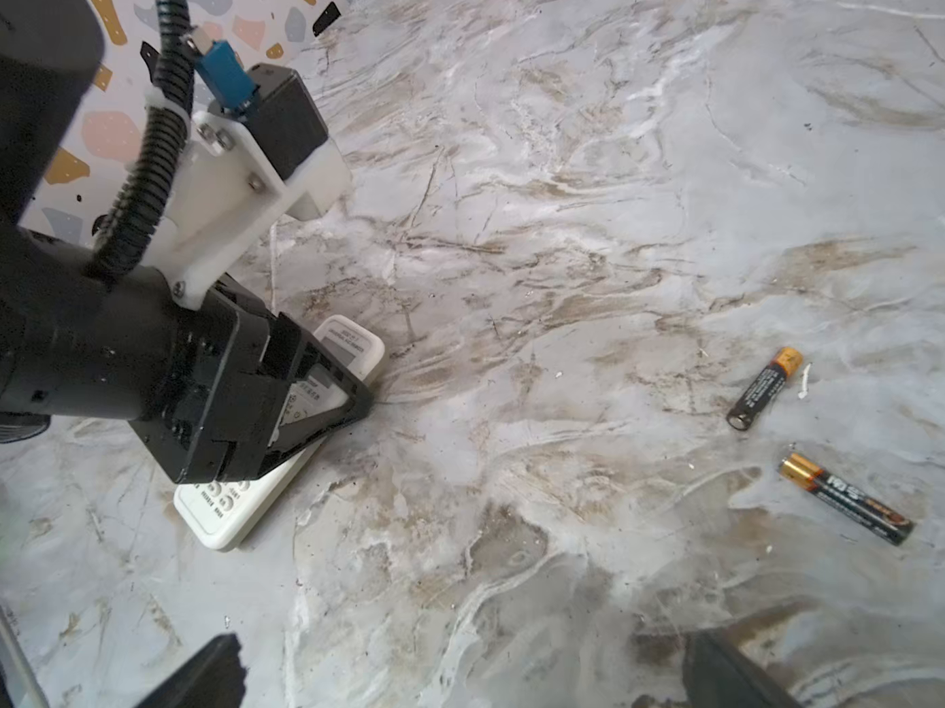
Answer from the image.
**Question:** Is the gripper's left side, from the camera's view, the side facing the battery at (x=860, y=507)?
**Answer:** no

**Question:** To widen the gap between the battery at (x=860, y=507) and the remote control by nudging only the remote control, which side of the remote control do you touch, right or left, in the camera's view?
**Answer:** right

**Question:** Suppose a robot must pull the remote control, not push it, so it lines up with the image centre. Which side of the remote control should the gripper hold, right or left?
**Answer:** right

